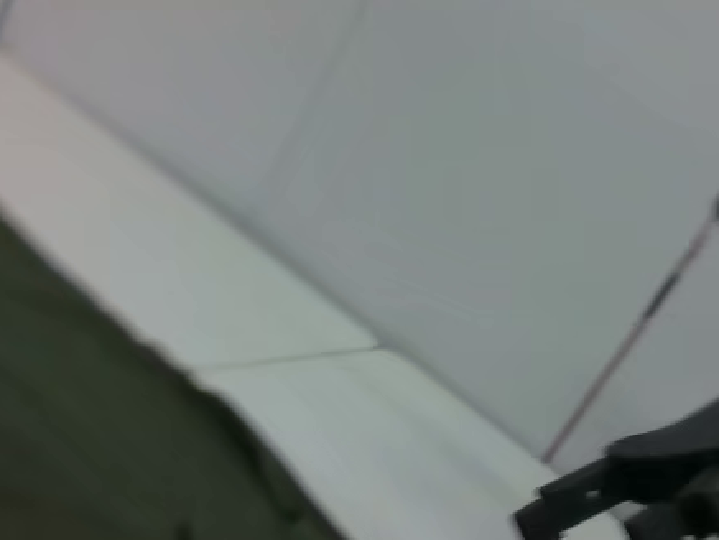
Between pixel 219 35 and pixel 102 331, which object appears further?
pixel 219 35

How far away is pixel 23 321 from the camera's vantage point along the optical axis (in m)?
0.57

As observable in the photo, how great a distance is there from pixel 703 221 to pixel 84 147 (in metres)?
0.55

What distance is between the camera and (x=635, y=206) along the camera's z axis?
857 millimetres

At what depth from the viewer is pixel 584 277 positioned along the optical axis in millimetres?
875

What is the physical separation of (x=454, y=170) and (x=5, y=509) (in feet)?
1.92

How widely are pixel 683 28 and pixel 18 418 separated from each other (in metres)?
0.62

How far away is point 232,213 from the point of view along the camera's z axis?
102.0 centimetres

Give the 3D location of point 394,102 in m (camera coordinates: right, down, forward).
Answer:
(0.032, -0.156, 0.943)

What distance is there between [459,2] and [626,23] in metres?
0.15

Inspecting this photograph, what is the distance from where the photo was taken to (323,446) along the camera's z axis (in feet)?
2.13

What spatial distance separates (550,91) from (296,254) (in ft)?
0.95

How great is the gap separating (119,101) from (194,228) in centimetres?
24.4

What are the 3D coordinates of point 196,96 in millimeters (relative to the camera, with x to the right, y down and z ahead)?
(-166, -177, 1033)

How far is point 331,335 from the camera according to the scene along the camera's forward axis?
848 mm

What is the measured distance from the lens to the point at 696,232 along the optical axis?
837 millimetres

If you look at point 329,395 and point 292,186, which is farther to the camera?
point 292,186

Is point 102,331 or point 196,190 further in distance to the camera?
point 196,190

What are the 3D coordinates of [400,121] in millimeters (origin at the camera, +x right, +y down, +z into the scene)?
(38, -139, 941)

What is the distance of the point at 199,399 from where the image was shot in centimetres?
59.7

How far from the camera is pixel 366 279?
962 millimetres
